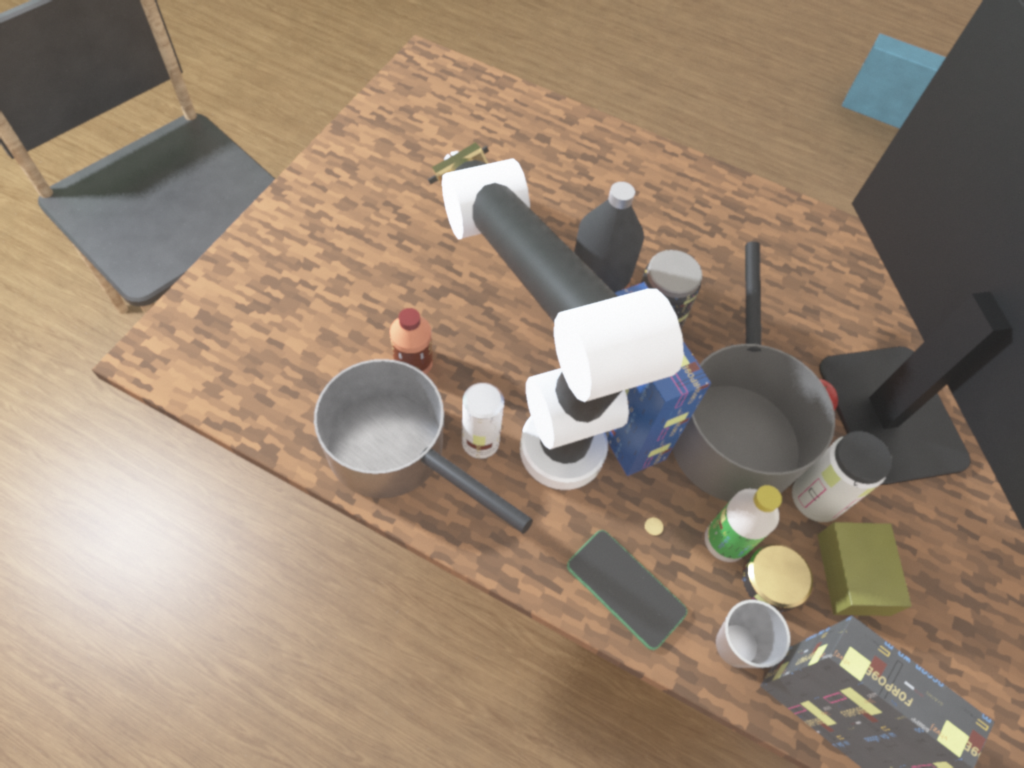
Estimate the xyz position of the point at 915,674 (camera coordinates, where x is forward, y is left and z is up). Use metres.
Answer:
(0.785, -0.415, -0.298)

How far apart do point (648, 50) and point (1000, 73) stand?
2.13 m

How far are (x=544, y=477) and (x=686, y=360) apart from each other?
0.26 m

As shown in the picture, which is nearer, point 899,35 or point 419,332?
point 419,332

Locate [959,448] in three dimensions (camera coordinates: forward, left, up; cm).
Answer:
(114.3, -66.9, -9.6)

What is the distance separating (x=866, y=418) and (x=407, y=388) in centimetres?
69.2

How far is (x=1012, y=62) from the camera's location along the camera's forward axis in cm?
87.0

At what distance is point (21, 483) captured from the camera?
1872mm

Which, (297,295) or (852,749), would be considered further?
(297,295)

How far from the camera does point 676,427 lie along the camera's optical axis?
100.4 cm

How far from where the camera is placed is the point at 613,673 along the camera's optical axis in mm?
1743

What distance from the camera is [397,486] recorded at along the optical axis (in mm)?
1027

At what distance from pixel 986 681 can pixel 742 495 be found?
1.341ft

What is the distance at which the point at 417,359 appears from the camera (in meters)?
1.11

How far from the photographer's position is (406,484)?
40.72 inches

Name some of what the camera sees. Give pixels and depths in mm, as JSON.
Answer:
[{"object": "jar", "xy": [842, 476], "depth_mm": 969}, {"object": "monitor", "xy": [951, 266], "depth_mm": 1005}]

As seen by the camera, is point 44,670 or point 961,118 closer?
point 961,118

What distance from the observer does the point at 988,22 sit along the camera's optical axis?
895 millimetres
